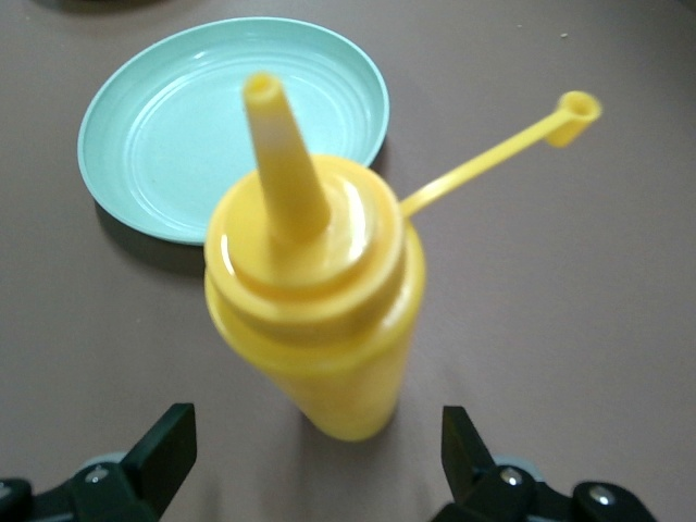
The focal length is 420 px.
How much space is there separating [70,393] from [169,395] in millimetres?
53

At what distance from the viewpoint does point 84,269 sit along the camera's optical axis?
0.25 metres

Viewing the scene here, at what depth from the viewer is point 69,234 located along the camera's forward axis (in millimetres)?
263

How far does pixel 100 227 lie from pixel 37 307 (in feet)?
0.19

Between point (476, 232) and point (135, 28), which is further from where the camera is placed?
point (135, 28)

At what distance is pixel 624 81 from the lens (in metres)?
0.30

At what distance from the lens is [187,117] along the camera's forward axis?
11.75 inches

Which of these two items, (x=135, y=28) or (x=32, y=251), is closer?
(x=32, y=251)

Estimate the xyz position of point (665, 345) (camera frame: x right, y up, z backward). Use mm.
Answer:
(160, -42, -213)

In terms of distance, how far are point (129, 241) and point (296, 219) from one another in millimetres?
228

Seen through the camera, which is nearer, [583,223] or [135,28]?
[583,223]

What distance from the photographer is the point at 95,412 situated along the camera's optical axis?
0.690ft

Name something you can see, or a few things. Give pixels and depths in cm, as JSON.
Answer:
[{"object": "yellow squeeze bottle", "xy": [315, 303], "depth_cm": 7.2}, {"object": "mint green plate", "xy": [163, 120], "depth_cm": 29.7}]

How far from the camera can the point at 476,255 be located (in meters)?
0.24

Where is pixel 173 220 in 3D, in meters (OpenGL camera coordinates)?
(-0.105, 0.025, -0.248)

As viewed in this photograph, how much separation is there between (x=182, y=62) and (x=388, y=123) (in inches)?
6.40

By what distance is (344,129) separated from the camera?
0.933ft

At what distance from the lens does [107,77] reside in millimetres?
335
